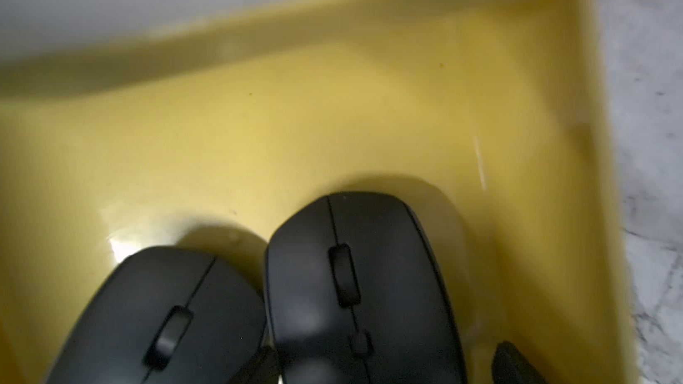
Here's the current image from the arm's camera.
Which way should you move, and how far in each direction, so you point directly at the black mouse located at (x=362, y=326)?
Answer:
Move 0.6 cm to the left and 2.1 cm up to align with the black mouse located at (x=362, y=326).
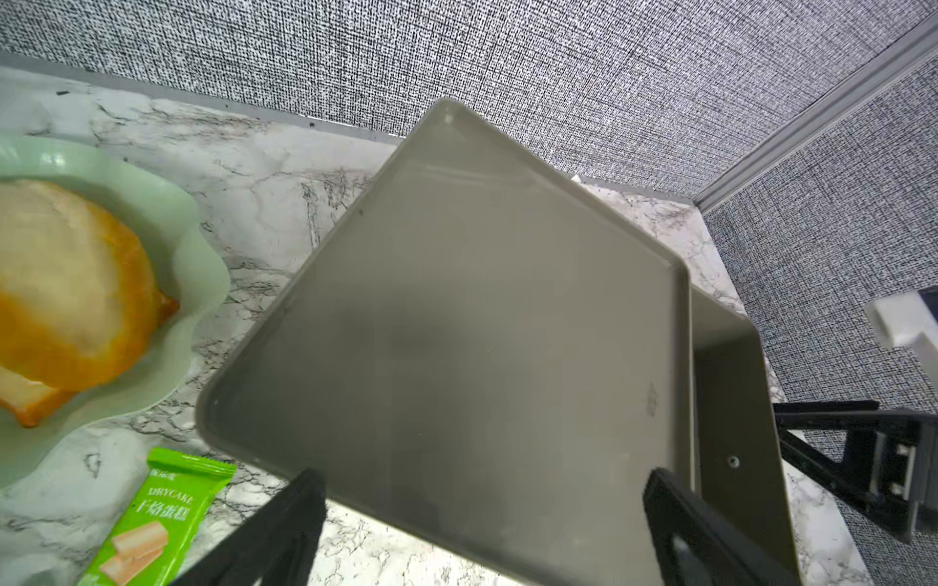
Which way should you move, and how far in each direction, so you point directly at the green packet located at (x=141, y=554)?
Answer:
Move 21.5 cm to the left and 14.7 cm down to align with the green packet located at (x=141, y=554).
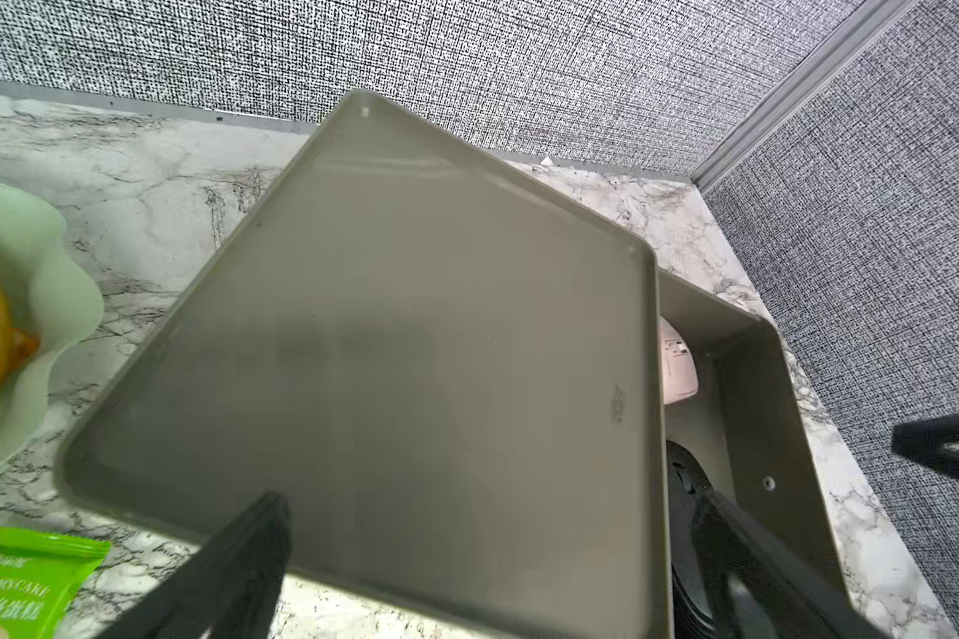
Which way should you move, and how far in each direction, so you point directly at the green packet located at (x=39, y=566)?
Answer:
Move 24.2 cm to the left and 14.8 cm down to align with the green packet located at (x=39, y=566).
